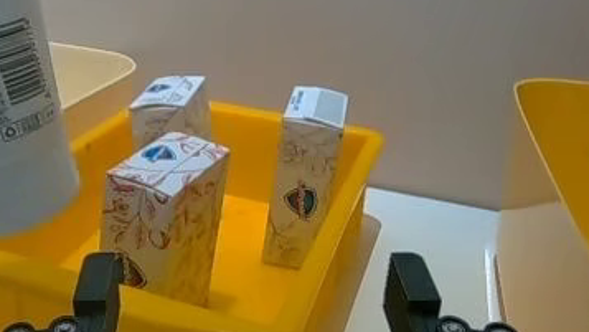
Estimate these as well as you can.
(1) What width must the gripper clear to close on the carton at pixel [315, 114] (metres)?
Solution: 0.032
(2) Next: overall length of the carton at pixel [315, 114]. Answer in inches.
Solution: 4.4
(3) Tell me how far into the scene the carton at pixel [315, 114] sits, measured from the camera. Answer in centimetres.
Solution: 37.0
